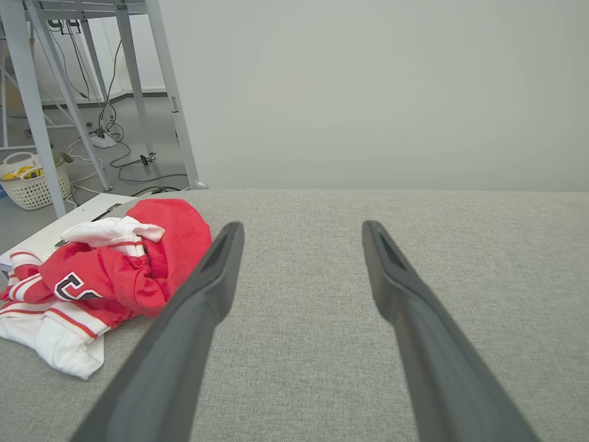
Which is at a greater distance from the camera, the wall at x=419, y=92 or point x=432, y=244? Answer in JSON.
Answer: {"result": "wall at x=419, y=92"}
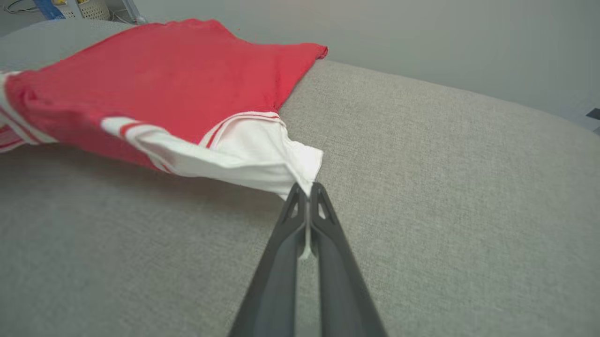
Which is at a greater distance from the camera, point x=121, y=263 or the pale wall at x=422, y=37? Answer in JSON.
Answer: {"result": "pale wall at x=422, y=37"}
